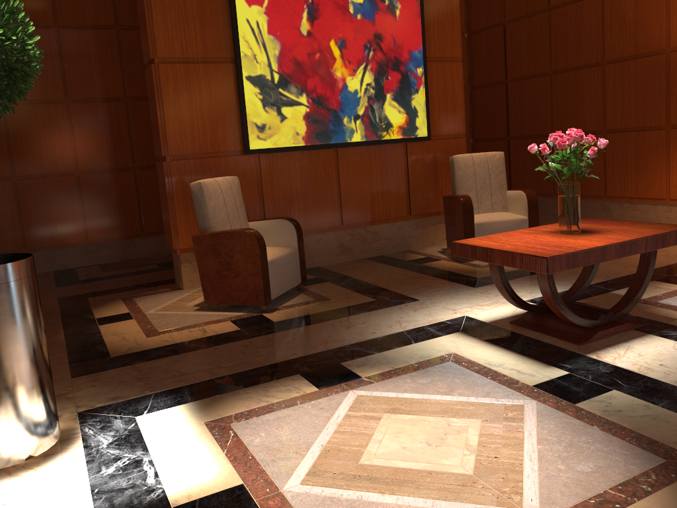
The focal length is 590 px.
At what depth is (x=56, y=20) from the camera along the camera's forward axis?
6400mm

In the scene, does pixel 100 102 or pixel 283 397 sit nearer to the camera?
pixel 283 397

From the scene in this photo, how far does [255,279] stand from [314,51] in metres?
2.34

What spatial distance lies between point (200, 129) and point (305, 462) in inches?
139

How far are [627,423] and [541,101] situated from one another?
6311 millimetres

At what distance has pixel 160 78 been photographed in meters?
4.83

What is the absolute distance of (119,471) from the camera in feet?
7.14

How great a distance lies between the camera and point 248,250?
13.7 ft

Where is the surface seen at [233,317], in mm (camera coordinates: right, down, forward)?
(-737, 613, 4120)

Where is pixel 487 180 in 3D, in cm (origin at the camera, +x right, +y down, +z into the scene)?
(147, -49, 577)

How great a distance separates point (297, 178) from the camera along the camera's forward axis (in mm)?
5473

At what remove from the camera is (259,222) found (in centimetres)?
483

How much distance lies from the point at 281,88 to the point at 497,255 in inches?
115

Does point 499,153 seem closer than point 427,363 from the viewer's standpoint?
No

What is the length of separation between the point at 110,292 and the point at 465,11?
662cm

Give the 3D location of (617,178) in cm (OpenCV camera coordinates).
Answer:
(331, -61, 695)

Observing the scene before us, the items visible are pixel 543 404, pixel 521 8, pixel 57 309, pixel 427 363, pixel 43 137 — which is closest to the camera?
pixel 543 404

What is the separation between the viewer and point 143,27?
494 centimetres

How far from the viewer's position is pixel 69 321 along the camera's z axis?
14.4 ft

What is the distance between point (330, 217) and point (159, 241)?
8.46 feet

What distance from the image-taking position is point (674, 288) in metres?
4.00

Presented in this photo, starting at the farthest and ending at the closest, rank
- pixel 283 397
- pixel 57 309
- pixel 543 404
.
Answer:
pixel 57 309
pixel 283 397
pixel 543 404

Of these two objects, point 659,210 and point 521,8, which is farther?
point 521,8
